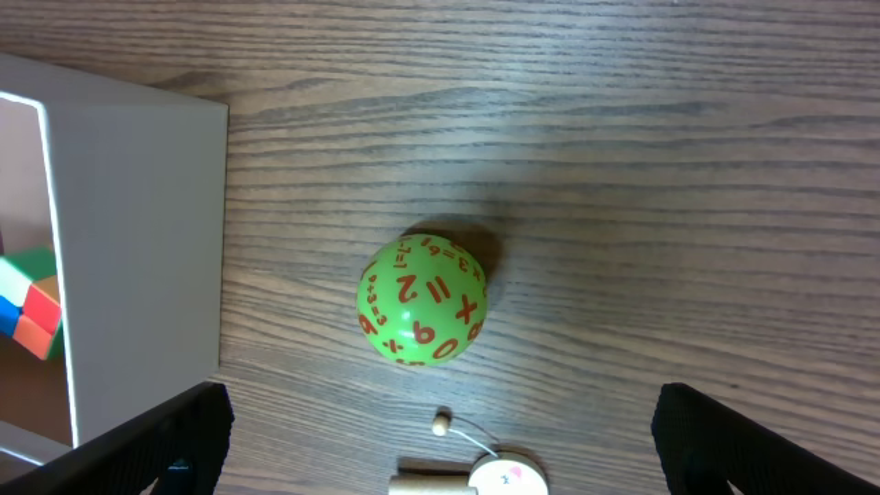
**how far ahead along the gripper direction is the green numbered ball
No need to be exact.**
approximately 9 cm

